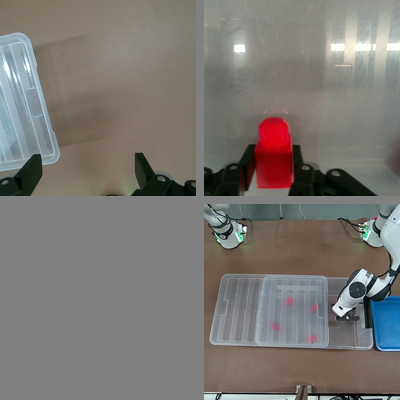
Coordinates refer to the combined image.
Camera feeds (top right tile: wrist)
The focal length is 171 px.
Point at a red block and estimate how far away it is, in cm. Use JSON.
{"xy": [273, 158], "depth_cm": 14.2}
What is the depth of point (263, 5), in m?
0.15
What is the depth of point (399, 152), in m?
0.18
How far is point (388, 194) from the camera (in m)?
0.19
